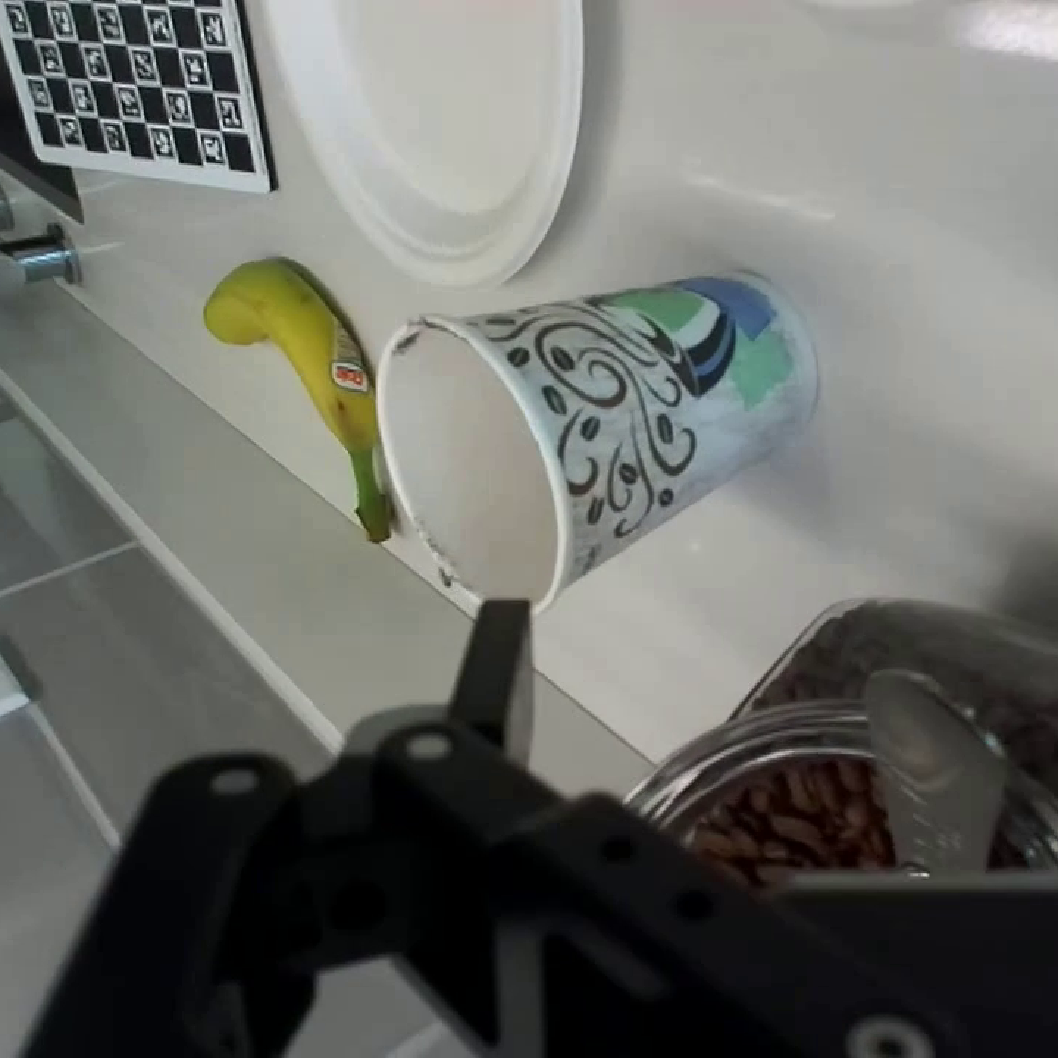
toward the small white plate seen at <434, 83>, the camera-relative depth direction for the paper cup seen at <584, 409>: farther
The vertical direction in the picture that takes the small white plate seen at <434, 83> to the paper cup seen at <584, 409> is down.
